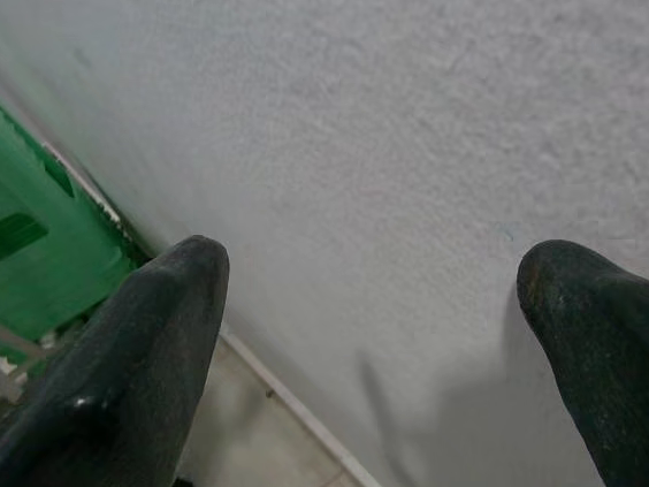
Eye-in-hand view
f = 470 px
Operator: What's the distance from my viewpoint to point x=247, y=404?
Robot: 89.7 cm.
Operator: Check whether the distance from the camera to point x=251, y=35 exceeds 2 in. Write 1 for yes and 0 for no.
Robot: 1
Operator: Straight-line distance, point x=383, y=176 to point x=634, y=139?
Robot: 6.8 cm.
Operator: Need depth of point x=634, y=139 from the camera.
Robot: 7.4 cm.
